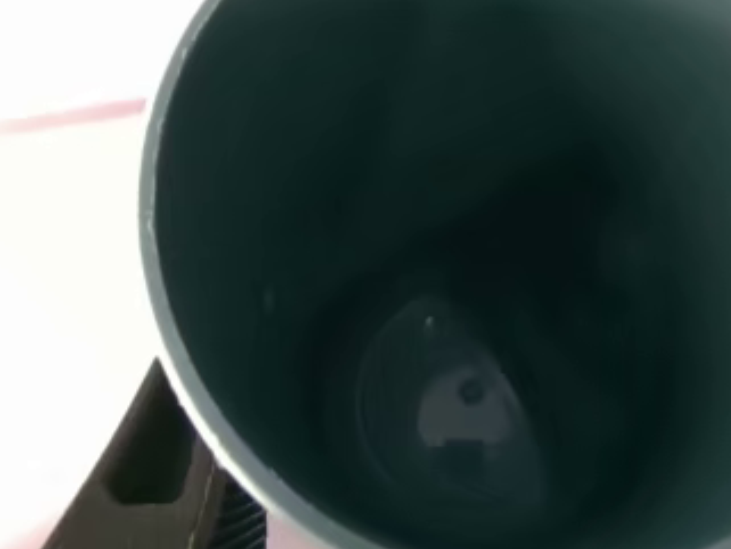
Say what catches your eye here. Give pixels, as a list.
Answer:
- teal-green tumbler (611,174)

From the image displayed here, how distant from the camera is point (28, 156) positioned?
400 millimetres

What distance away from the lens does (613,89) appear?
0.104 metres

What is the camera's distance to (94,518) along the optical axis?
0.267 feet

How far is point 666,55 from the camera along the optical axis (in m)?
0.093

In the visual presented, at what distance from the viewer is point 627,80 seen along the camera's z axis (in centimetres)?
10.1

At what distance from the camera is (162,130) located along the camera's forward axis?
70 mm

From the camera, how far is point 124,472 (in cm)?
8.8
